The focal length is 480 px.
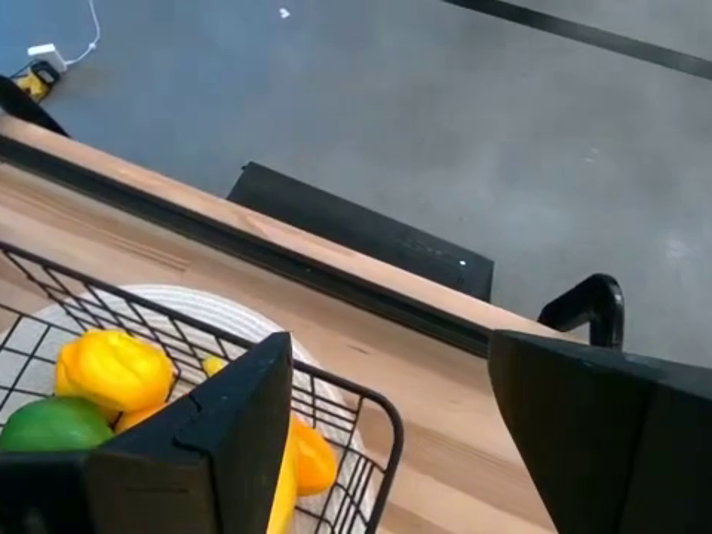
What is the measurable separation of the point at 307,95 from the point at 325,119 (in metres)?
0.110

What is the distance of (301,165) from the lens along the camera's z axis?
1441mm

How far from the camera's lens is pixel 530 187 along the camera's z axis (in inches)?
55.76

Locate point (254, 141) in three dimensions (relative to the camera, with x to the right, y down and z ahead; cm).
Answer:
(-31.4, -38.6, 147.1)

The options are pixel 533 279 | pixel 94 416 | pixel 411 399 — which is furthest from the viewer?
pixel 533 279

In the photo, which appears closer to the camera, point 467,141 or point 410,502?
point 410,502

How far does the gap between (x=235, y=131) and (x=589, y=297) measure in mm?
1316

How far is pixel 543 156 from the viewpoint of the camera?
1.455 m

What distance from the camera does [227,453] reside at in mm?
62

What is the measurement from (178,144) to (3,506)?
157.9 cm

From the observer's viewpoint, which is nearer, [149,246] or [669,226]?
[149,246]

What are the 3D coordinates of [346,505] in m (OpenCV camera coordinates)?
(-0.007, 0.174, 0.348)

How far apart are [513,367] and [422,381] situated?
0.970ft

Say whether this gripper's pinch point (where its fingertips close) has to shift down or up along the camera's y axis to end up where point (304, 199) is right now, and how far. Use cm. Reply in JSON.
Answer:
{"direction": "up", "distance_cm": 13.7}

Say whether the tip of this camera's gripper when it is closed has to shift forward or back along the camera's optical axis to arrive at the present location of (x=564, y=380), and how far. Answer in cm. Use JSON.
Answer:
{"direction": "back", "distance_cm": 3.1}

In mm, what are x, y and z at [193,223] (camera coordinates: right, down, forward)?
(-144, -39, 420)

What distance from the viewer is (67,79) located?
1567 mm

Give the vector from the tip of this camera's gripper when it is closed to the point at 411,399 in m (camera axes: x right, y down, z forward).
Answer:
(0.035, 0.085, 0.267)

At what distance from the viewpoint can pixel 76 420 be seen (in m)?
0.300

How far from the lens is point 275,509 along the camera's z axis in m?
0.263

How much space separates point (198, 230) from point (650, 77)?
1.683m

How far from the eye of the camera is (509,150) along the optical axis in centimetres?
146.1

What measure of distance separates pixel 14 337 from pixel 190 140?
118.7cm

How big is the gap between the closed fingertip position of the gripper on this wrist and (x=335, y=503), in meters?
0.286

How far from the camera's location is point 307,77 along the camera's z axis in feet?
5.114

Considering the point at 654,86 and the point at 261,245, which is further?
the point at 654,86

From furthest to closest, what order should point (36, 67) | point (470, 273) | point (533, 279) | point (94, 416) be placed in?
point (36, 67) > point (533, 279) > point (470, 273) > point (94, 416)
